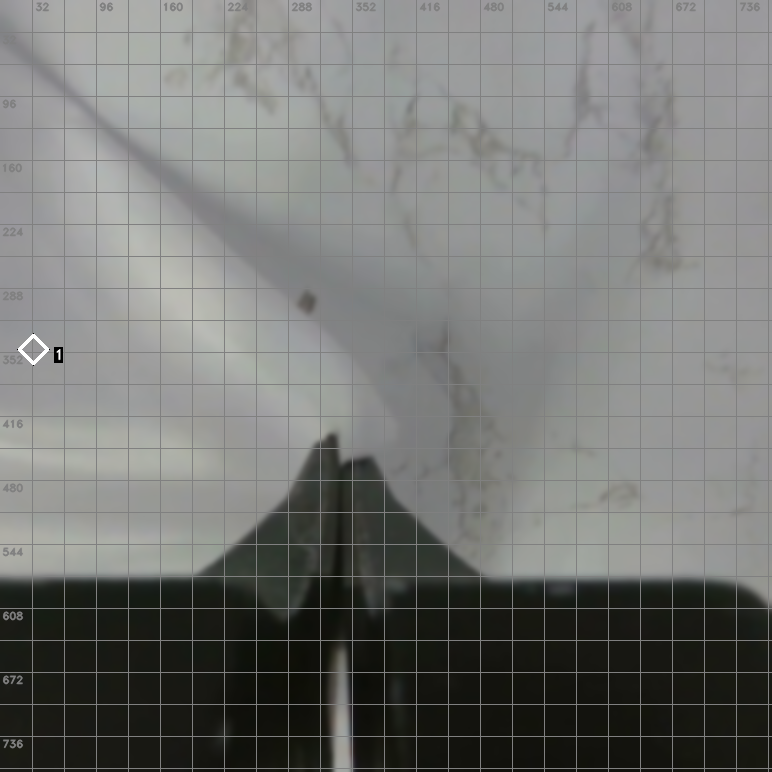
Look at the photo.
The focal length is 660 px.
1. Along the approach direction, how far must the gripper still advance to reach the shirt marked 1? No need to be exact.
5cm
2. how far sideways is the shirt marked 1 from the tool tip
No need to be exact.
9cm left
